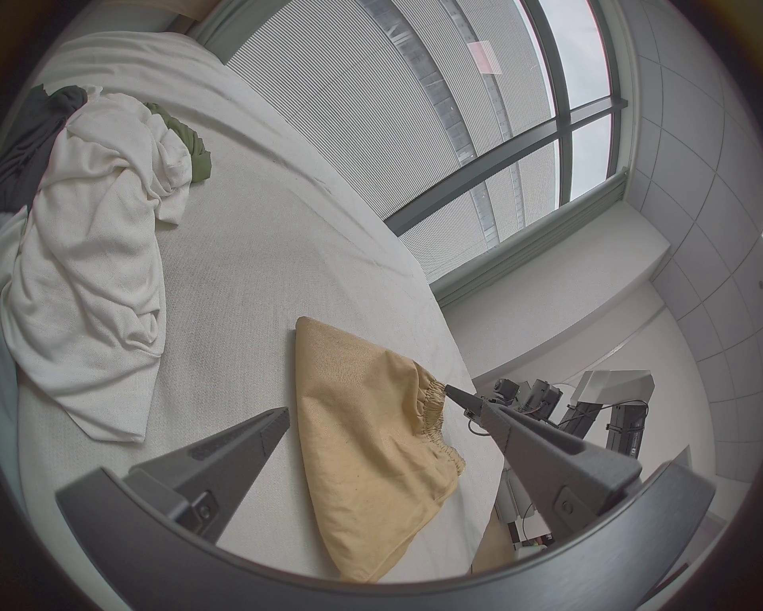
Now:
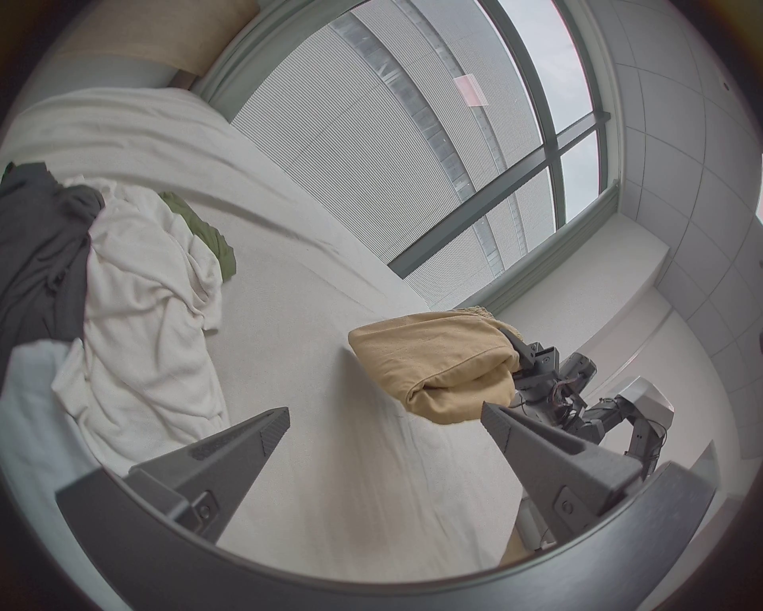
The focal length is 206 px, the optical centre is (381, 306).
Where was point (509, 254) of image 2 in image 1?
[506, 227]
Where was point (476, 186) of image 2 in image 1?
[479, 153]
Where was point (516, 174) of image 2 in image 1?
[522, 142]
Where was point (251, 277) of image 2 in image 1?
[227, 186]
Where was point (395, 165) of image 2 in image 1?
[397, 117]
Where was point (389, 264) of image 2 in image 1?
[384, 220]
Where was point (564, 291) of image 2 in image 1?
[558, 270]
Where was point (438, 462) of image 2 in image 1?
hidden
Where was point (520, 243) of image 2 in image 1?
[518, 216]
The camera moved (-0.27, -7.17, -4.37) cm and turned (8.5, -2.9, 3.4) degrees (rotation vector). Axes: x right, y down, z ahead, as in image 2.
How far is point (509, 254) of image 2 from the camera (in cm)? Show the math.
Match in image 1: (506, 227)
Lens distortion: too large to triangulate
Depth ≈ 168.6 cm
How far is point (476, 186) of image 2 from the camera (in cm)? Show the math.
Match in image 1: (479, 153)
Lens distortion: too large to triangulate
Depth ≈ 124.9 cm
